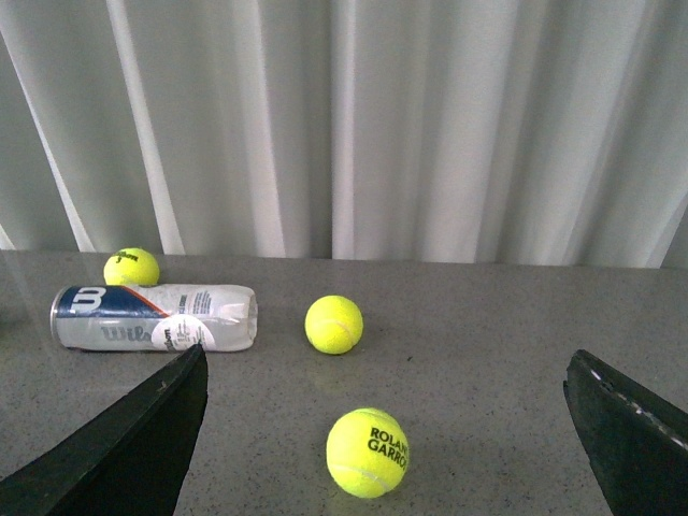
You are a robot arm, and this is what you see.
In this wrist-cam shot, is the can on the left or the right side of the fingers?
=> Left
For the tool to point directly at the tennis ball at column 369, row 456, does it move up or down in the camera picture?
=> Down
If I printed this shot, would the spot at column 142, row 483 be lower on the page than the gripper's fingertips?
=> Yes
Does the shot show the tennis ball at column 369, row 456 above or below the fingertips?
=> Below
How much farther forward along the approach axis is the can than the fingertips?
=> Approximately 11.8 inches
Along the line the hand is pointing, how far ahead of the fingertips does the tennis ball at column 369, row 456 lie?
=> Approximately 5.2 inches
